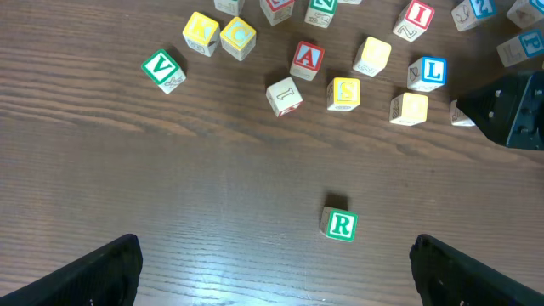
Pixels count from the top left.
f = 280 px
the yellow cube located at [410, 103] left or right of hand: Right.
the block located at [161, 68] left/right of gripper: Left.
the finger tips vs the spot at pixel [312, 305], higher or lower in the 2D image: Higher.
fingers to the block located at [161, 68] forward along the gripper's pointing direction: 23 centimetres.
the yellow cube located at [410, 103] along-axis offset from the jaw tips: 23 centimetres.
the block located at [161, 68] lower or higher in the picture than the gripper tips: Higher.
